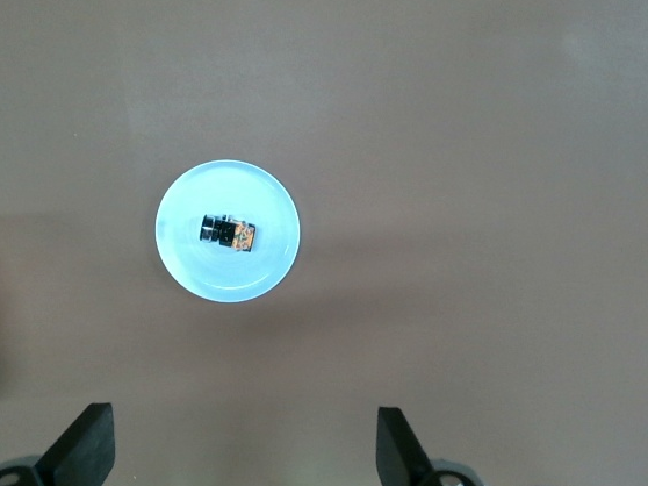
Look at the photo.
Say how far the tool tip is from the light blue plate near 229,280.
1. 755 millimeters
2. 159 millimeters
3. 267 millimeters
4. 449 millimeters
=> 4
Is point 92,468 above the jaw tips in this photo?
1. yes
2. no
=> 2
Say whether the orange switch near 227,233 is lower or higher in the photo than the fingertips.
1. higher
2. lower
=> 1
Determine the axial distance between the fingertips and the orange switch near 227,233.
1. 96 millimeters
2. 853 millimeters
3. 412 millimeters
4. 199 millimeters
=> 3
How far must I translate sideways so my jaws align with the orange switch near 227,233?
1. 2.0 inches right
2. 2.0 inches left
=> 2
